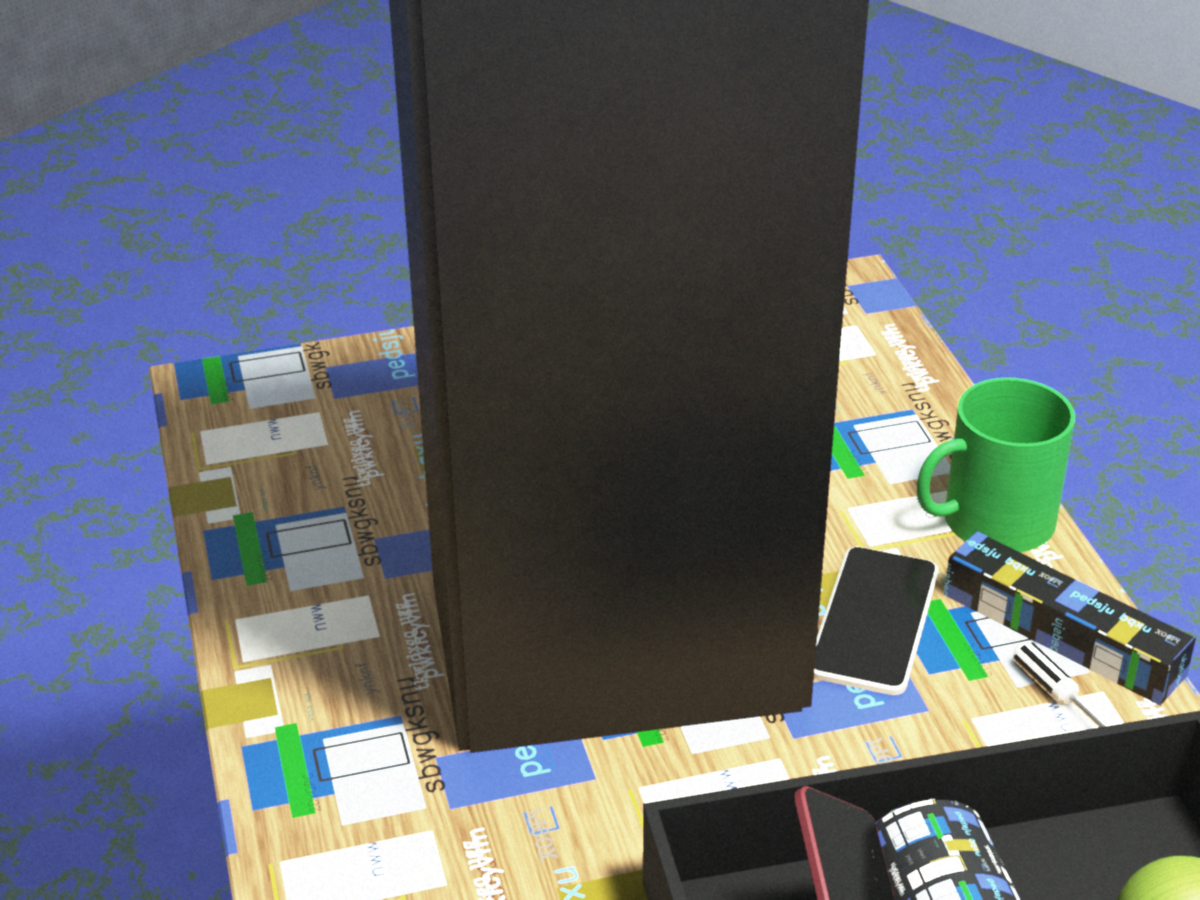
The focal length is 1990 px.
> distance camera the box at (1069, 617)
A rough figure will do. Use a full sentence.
The range from the camera to the box at (1069, 617) is 1.4 meters.
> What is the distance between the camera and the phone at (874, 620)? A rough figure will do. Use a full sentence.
The phone at (874, 620) is at a depth of 1.5 meters.
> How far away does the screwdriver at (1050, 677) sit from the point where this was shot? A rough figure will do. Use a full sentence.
The z-distance from the camera to the screwdriver at (1050, 677) is 1.4 meters.
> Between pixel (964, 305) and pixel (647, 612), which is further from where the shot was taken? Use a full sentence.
Between pixel (647, 612) and pixel (964, 305), the object deeper in the scene is pixel (964, 305).
